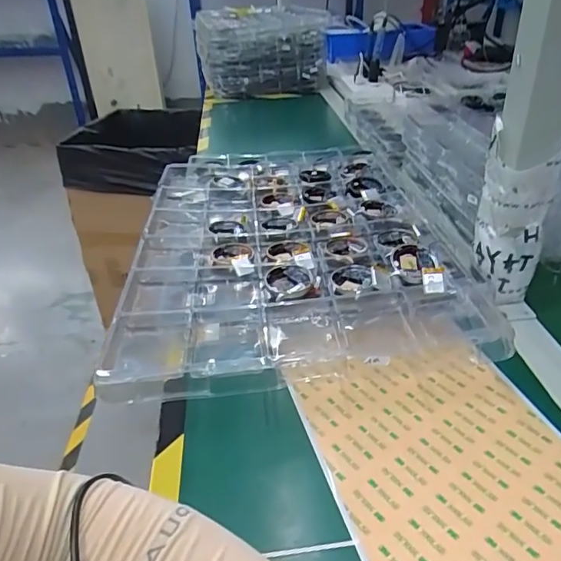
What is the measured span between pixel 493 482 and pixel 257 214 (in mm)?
396

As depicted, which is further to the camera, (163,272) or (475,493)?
(163,272)

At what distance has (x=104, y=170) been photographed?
4.402 feet

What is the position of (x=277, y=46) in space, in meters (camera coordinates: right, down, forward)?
(-0.008, -0.579, 1.231)

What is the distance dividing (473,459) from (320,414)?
0.111 metres

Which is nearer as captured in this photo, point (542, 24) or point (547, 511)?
point (547, 511)

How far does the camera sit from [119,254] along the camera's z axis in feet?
5.318

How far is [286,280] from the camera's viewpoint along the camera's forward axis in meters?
0.459

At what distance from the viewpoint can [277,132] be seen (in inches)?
53.07

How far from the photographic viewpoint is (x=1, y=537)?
0.689 ft

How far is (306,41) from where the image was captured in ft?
4.138

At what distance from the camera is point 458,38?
5.080ft

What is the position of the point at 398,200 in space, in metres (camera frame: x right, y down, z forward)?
(0.145, -0.098, 0.606)

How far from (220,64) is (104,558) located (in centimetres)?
118.2

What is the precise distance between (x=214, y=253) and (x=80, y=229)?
1.171 meters

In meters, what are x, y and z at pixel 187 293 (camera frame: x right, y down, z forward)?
(-0.088, 0.012, 0.473)

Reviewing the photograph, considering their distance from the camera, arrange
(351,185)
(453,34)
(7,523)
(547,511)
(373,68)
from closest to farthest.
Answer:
1. (7,523)
2. (547,511)
3. (351,185)
4. (373,68)
5. (453,34)

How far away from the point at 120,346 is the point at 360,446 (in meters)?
0.202

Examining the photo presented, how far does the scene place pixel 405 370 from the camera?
1.346ft

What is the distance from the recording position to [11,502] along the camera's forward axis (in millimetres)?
219

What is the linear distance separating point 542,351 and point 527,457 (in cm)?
15.1

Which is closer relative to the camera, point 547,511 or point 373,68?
point 547,511

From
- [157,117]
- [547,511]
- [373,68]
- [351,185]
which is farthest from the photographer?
[157,117]
